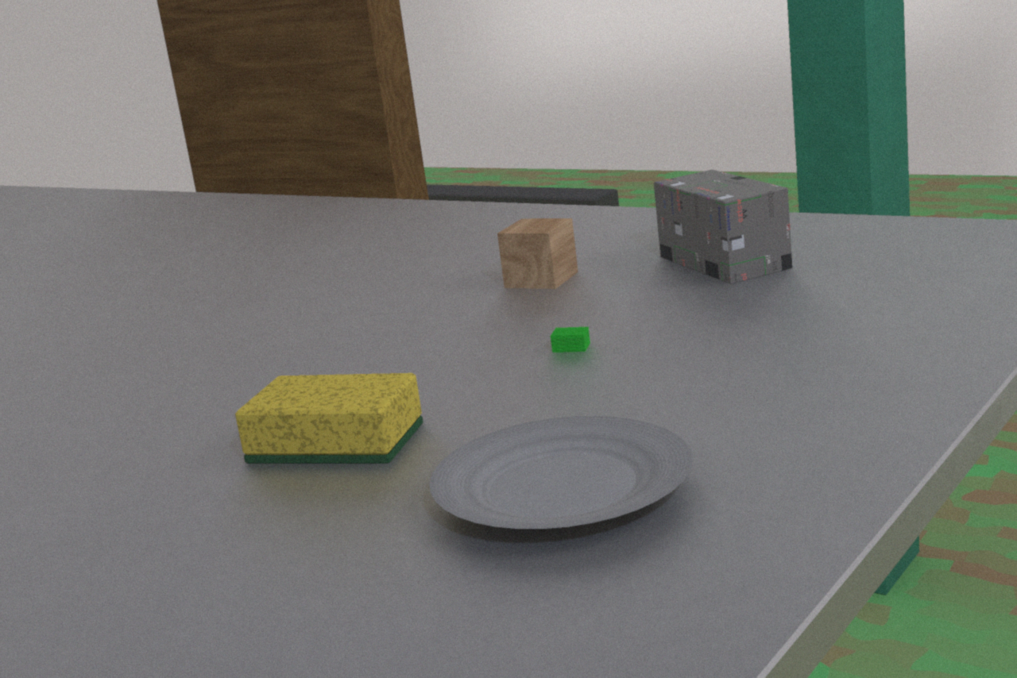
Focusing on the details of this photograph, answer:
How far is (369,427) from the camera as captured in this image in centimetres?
84.0

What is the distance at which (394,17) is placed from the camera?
2.10 metres

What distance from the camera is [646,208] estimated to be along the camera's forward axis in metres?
1.43

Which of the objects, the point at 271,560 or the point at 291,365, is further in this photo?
the point at 291,365

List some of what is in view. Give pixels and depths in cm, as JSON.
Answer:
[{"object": "plate", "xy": [561, 472], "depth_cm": 79.0}, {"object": "cube", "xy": [538, 253], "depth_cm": 117.3}]

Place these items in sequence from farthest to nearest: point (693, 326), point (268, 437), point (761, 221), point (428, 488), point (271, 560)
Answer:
point (761, 221) → point (693, 326) → point (268, 437) → point (428, 488) → point (271, 560)

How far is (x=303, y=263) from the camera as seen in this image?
138.7 cm

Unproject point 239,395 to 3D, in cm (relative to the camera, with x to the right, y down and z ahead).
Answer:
(-20.8, 4.4, 100.9)

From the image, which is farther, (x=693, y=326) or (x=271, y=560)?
(x=693, y=326)

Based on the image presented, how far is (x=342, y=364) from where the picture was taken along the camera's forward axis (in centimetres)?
105.0

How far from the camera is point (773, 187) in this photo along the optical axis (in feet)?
3.70

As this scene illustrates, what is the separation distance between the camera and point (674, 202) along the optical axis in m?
1.18

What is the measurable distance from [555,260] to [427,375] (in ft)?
0.75

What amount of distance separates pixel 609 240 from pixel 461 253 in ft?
0.50

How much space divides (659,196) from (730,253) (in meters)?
0.12

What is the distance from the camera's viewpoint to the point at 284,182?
2288mm

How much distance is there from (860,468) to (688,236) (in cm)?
45.4

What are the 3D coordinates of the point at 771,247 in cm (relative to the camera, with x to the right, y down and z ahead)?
(22.8, -8.0, 113.1)
